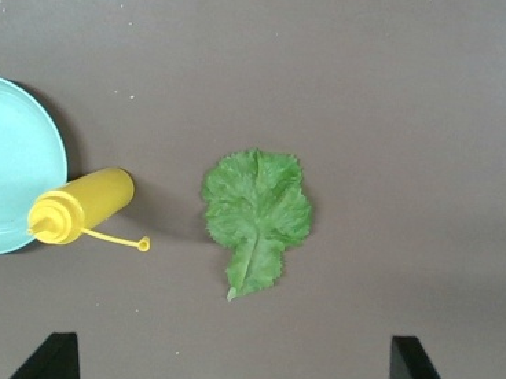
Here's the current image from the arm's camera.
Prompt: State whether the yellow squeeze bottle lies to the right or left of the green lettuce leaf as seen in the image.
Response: left

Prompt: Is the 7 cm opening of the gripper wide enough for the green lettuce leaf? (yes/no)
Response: no

